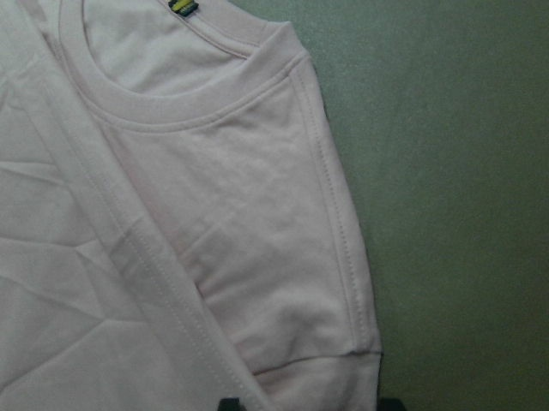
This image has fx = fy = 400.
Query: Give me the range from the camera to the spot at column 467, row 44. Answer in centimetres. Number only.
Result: 17.4
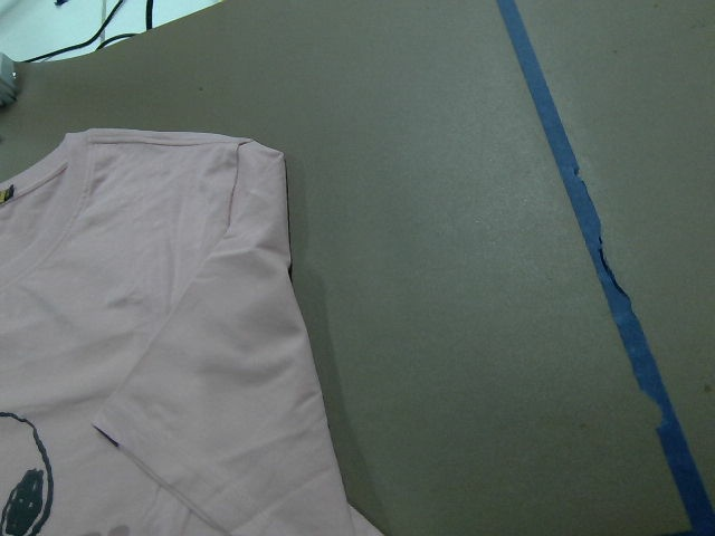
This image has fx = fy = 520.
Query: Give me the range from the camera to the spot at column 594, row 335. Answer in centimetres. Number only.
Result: 24.6
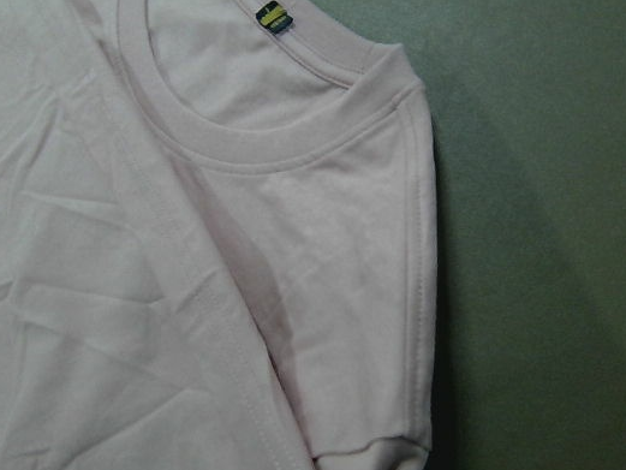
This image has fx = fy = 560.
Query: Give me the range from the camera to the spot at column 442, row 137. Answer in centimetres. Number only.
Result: 22.6
